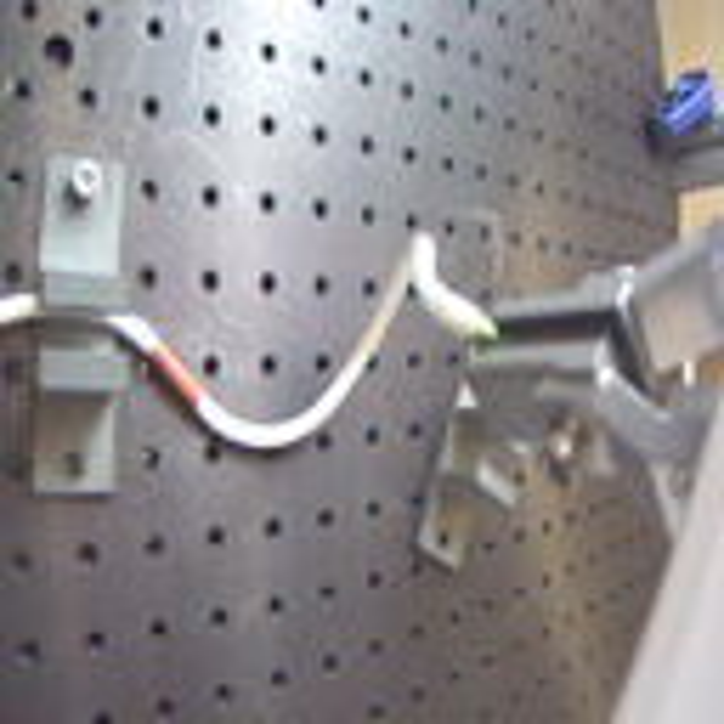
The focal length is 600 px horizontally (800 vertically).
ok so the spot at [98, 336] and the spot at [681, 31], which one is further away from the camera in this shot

spot at [681, 31]

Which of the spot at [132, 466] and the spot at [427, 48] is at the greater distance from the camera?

spot at [427, 48]

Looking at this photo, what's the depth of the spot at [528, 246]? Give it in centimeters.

33.1

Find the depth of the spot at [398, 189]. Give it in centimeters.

27.7

